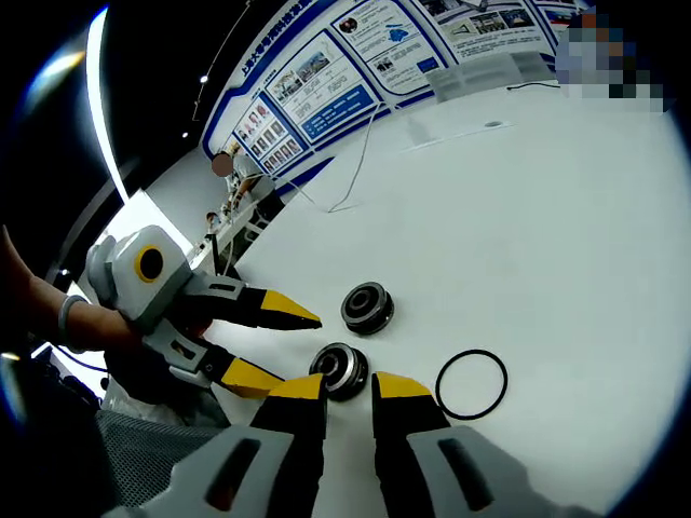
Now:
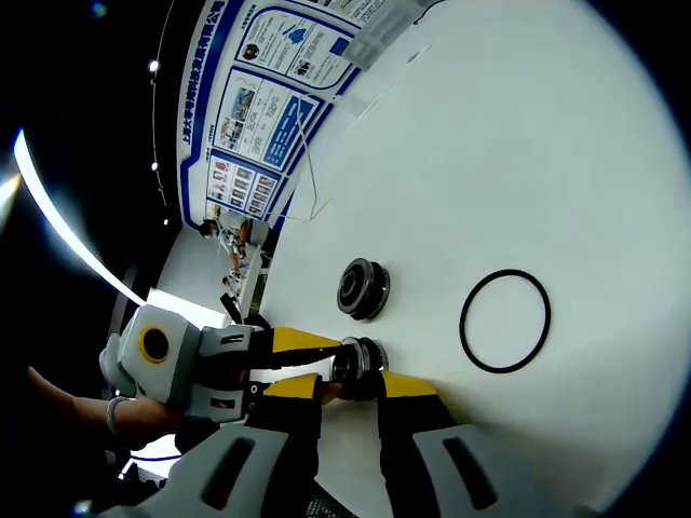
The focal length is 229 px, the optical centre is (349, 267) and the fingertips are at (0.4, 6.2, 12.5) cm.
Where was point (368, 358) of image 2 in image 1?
[356, 367]
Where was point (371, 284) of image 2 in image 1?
[380, 311]
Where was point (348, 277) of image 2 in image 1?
[361, 294]
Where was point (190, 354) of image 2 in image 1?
[176, 286]
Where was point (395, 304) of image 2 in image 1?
[389, 333]
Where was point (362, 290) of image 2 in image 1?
[371, 312]
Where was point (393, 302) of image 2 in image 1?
[388, 330]
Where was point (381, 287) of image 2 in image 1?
[385, 316]
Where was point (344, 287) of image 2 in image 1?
[355, 300]
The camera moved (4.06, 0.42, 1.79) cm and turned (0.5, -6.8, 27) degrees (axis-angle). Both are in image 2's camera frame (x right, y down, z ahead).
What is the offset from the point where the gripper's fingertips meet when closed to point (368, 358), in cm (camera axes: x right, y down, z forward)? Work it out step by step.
Same point in image 1: (356, 367)
Lens distortion: small
Without the rotation = (356, 367) rotated by (-0.5, 6.8, -27) degrees = (429, 351)
Disparity in x = 429 - 368 = 61 px
Pixels from centre = 429 - 349 = 80 px
Depth = (focal length * move right - pixels from centre * move ahead) / disparity = (229 * 4.06 - 80 * 1.79) / 61 = (929.74 - 143.2) / 61 = 786.54 / 61 = 12.9 cm
Right of the camera ~ 1.1 cm
Down from the camera ~ 5.5 cm
Offset = (right, down, depth) - fingertips = (1.1, 5.5, 12.9) - (0.4, 6.2, 12.5) = (0.7, -0.7, 0.4) cm
Between the fingers? yes
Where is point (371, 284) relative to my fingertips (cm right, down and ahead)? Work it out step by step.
Same point in image 1: (380, 311)
Lens distortion: small
Without the rotation = (380, 311) rotated by (-0.5, 6.8, -27) degrees = (425, 288)
Disparity in x = 425 - 371 = 54 px
Pixels from centre = 425 - 349 = 76 px
Depth = (focal length * move right - pixels from centre * move ahead) / disparity = (229 * 4.06 - 76 * 1.79) / 54 = (929.74 - 136.04) / 54 = 793.7 / 54 = 14.7 cm
Right of the camera = (x - centre x) * depth / focal length = (371 - 349) * 14.7 / 229 = 1.4 cm
Down from the camera = (y - centre y) * depth / focal length = (284 - 267) * 14.7 / 229 = 1.1 cm
Offset = (right, down, depth) - fingertips = (1.4, 1.1, 14.7) - (0.4, 6.2, 12.5) = (1.0, -5.1, 2.2) cm
Between the fingers? no
